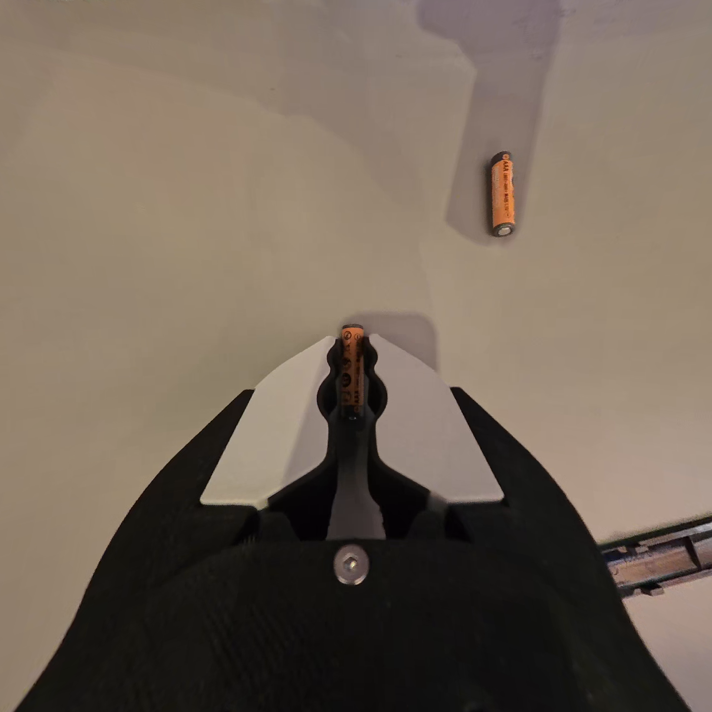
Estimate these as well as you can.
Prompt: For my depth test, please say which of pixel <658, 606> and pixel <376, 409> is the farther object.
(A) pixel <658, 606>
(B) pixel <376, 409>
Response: A

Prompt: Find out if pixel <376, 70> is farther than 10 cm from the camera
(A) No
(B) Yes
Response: B

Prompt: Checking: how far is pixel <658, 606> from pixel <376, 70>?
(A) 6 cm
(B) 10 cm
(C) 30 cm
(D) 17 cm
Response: C

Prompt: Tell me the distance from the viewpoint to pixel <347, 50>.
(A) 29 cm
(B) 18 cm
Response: B

